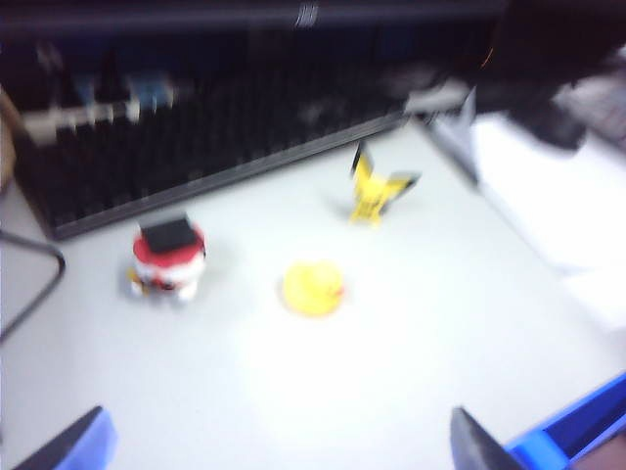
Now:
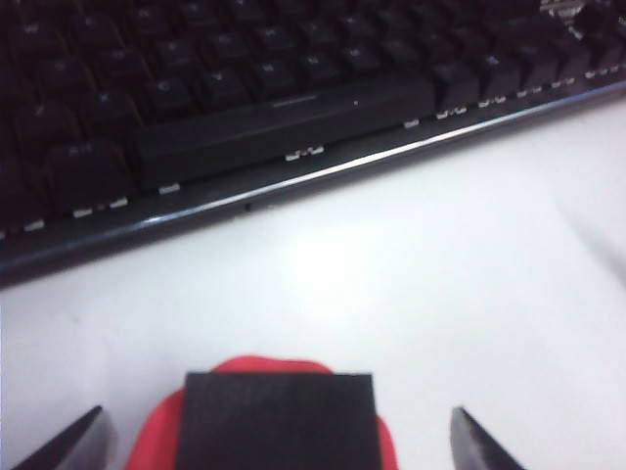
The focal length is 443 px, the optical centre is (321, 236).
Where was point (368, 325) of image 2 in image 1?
[221, 234]
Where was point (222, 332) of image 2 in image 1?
hidden
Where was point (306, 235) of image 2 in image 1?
[199, 211]
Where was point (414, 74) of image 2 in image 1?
[235, 149]
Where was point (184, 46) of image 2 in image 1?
[145, 151]
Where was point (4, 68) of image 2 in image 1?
[83, 165]
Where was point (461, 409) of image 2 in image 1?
on the gripper
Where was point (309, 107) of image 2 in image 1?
[193, 164]
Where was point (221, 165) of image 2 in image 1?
[162, 187]
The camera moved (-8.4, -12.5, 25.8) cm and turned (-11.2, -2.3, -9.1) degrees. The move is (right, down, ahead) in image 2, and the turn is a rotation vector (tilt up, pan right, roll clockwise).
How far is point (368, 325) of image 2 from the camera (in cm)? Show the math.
Match in image 1: (221, 234)
Lens distortion: small
With the camera's turn undone = (221, 234) rotated by (11.2, 2.3, 9.1) degrees = (246, 132)
Parallax in y = 132 − 325 = -193 px
Pixels from centre = 132 − 236 = -104 px
Depth = (focal length × move down − pixels from centre × move ahead) / parallax = (443 × (-12.5) − (-104) × 25.8) / (-193) = (-5537.5 − (-2683.2)) / (-193) = -2854.3 / (-193) = 14.8 cm
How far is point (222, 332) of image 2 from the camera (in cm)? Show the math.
Match in image 1: hidden, so can't triangulate
Estimated depth ≈ 13.6 cm
